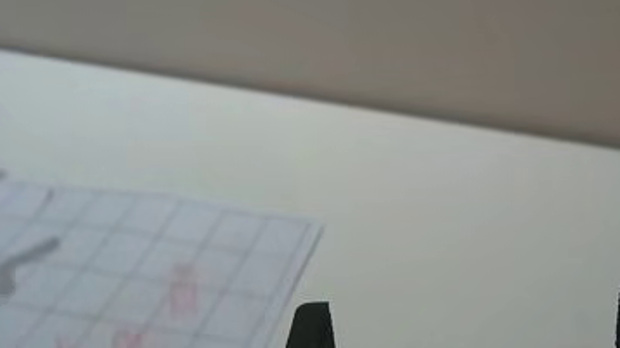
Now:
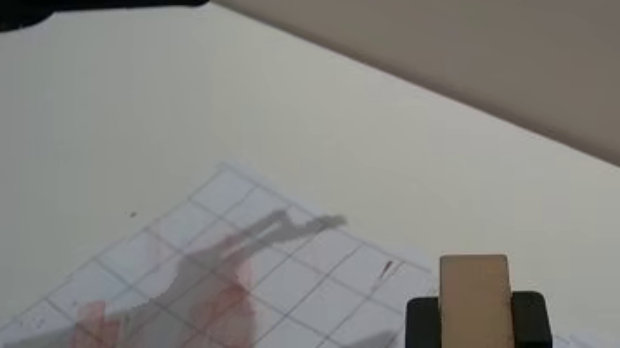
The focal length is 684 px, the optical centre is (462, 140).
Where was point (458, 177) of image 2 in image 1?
[109, 121]
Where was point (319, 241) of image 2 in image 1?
out of view
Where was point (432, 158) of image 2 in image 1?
[84, 112]
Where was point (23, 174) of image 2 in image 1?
out of view
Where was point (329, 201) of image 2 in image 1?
out of view
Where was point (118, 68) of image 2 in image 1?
out of view
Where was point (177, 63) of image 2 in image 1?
out of view
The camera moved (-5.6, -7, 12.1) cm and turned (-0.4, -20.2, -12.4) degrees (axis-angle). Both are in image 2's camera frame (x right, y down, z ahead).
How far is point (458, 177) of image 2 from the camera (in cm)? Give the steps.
Match in image 1: (109, 121)
Lens distortion: small
Without the rotation = (109, 121) rotated by (0.4, 20.2, 12.4) degrees = (386, 75)
Shift in y = 75 − 177 = -102 px
Pixels from centre = 75 − 140 = -65 px
Depth = (focal length × move down − pixels from centre × move ahead) ÷ shift = (684 × (-7) − (-65) × 12.1) ÷ (-102) = (-4788 − (-786.5)) ÷ (-102) = -4001.5 ÷ (-102) = 39.2 cm
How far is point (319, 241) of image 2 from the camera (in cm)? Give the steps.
Match in image 1: out of view, so can't triangulate
Depth by eye ≈ 34.9 cm
